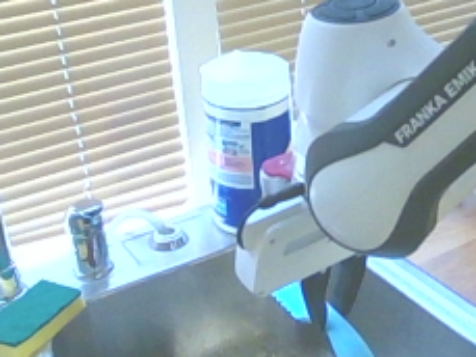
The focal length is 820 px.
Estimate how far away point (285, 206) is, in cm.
69.9
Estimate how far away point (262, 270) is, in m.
0.701
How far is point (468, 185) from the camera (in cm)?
57.3
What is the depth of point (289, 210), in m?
0.701
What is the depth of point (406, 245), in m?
0.543
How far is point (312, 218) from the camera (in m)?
0.703
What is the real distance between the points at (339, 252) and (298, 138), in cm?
12.9
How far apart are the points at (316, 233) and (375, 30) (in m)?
0.206
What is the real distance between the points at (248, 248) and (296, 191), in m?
0.063
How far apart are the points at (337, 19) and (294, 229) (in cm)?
18.9
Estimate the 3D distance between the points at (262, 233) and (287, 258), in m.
0.043
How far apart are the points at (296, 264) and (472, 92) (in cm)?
30.2
